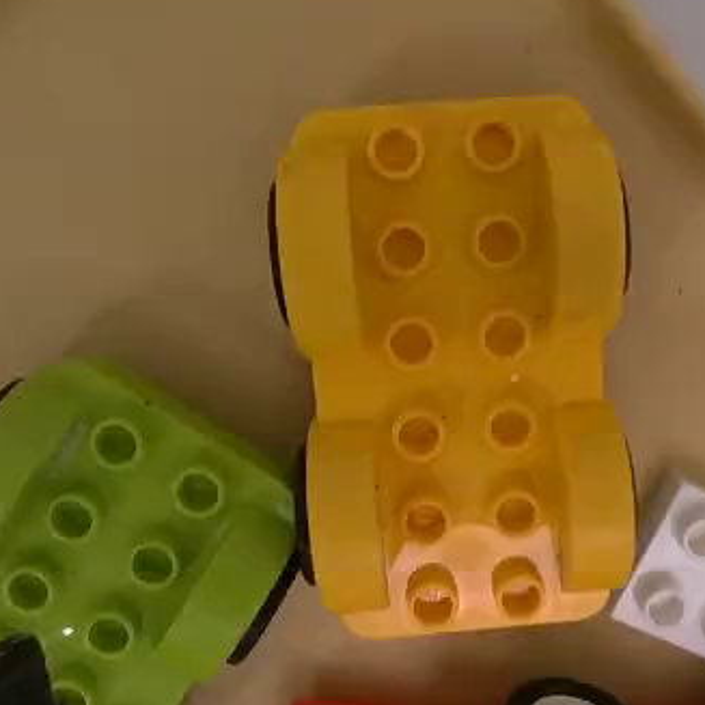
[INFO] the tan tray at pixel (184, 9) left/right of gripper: Left
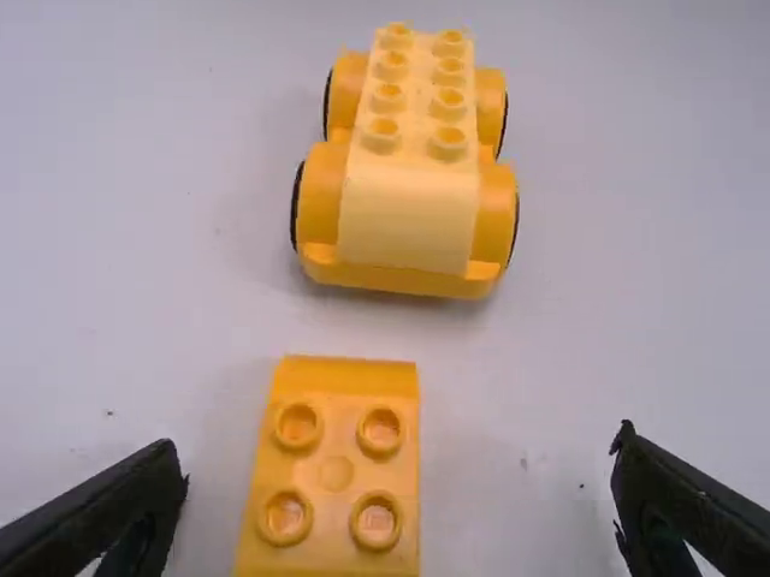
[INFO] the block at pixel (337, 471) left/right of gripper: Left
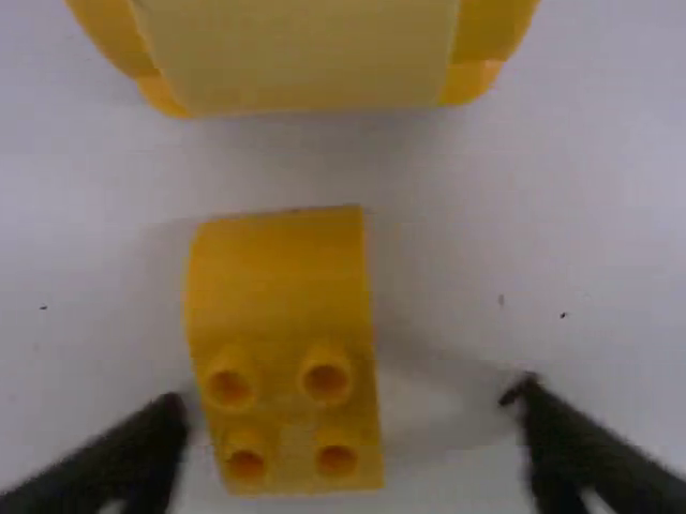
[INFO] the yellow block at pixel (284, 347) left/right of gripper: Left
